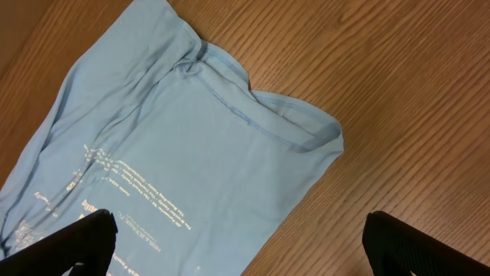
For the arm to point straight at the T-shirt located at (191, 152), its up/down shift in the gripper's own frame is 131 millimeters down.
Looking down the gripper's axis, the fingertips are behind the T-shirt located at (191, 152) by 277 millimeters.
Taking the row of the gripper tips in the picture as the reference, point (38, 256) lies below it.
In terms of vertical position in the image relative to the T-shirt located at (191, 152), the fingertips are further down.
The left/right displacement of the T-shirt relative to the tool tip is 74 millimeters left.
